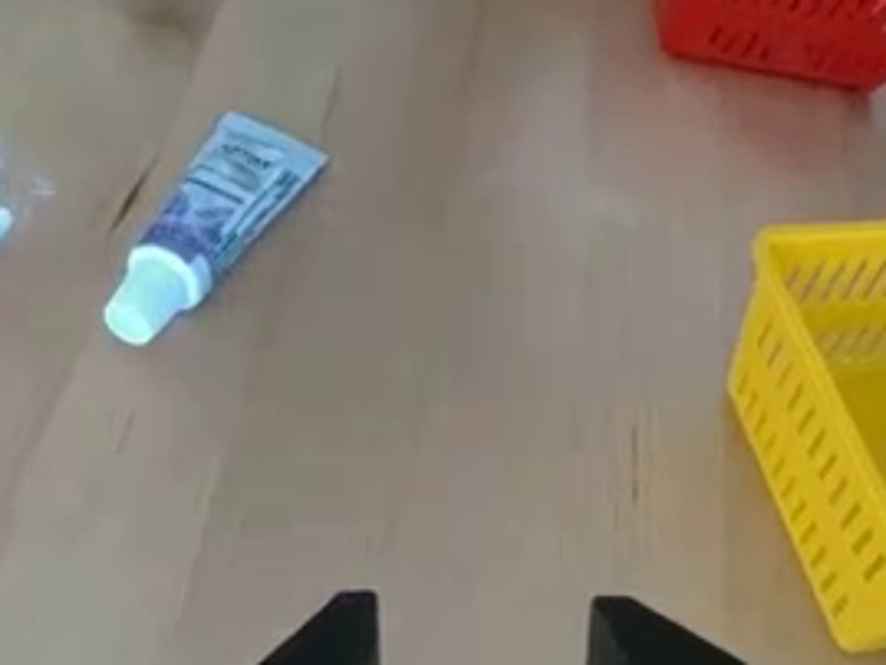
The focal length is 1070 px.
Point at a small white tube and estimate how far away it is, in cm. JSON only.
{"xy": [255, 169], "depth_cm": 33.3}
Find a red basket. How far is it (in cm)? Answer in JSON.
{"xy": [769, 8], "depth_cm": 37.8}
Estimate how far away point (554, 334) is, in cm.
33.1
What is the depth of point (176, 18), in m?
0.382
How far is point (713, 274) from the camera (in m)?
0.355
